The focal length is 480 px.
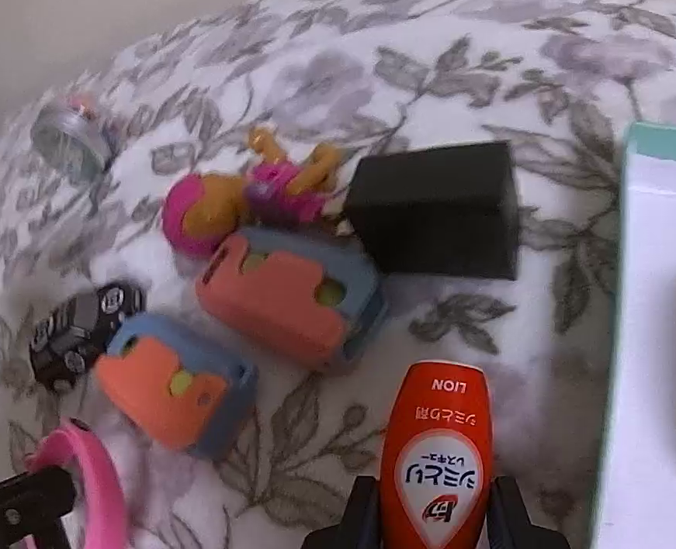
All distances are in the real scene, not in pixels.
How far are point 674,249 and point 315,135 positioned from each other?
17.1 centimetres

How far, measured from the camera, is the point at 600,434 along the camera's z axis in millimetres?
118

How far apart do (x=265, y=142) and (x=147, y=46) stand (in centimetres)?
37.4

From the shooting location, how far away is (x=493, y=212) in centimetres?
12.8

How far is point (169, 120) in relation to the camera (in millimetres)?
314

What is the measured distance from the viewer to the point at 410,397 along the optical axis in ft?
0.379

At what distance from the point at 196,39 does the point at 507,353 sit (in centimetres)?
40.1

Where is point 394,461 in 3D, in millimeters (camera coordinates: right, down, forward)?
(13, 45, 108)

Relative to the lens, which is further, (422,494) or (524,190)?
(524,190)

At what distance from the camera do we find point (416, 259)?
0.523 ft

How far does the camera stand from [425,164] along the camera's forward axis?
0.473ft

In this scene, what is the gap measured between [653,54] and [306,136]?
0.617 feet

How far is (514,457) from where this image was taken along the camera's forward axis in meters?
0.124

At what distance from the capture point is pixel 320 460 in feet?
0.477

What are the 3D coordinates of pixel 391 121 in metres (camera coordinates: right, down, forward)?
(0.023, -0.074, 0.221)

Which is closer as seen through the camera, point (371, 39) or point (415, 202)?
point (415, 202)

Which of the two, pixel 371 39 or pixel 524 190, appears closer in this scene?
pixel 524 190

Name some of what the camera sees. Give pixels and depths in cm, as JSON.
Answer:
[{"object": "teal-rimmed white tray", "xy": [654, 145], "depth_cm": 13.8}, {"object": "orange-red bottle", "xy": [437, 463], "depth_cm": 10.2}, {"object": "wristband", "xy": [99, 509], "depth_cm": 12.8}, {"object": "pink doll", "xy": [236, 201], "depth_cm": 18.8}, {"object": "black box", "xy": [437, 219], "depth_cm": 13.9}]
